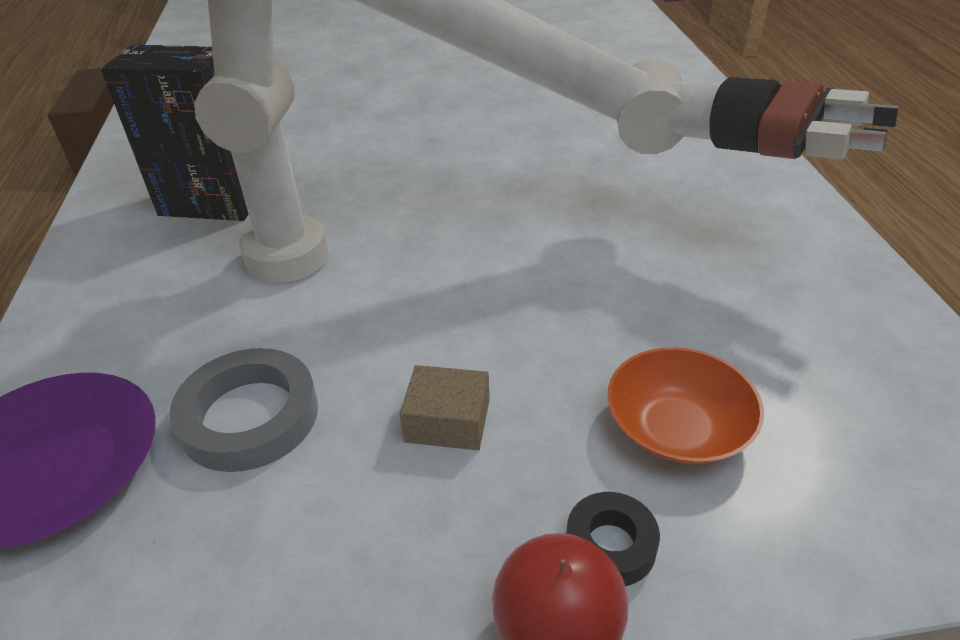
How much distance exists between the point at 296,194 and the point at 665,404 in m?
0.404

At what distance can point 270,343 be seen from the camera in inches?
26.71

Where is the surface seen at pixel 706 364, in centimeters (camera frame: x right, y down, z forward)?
(18.7, 3.7, 60.5)

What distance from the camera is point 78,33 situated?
3.210 m

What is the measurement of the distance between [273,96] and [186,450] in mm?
308

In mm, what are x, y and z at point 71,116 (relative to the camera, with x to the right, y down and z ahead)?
(-1136, -566, 2036)

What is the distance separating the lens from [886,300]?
2.282 ft

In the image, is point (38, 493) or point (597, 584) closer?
point (597, 584)

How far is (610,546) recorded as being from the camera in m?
0.511

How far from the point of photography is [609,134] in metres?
0.959

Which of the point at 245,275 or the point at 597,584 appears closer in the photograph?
the point at 597,584

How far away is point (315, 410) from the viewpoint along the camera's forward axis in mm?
605

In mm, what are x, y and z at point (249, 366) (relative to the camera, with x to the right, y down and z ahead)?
(-197, 40, 627)

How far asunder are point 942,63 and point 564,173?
2518 mm

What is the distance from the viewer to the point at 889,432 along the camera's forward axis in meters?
0.578

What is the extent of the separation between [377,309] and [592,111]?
482mm

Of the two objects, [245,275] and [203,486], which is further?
[245,275]

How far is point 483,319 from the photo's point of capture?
69.4 centimetres

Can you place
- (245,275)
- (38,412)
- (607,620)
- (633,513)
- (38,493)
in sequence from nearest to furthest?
(607,620) < (633,513) < (38,493) < (38,412) < (245,275)

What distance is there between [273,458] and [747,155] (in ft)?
2.206

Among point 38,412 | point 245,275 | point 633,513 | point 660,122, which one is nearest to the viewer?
point 633,513

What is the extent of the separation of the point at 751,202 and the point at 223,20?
577mm

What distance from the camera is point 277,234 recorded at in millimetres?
722
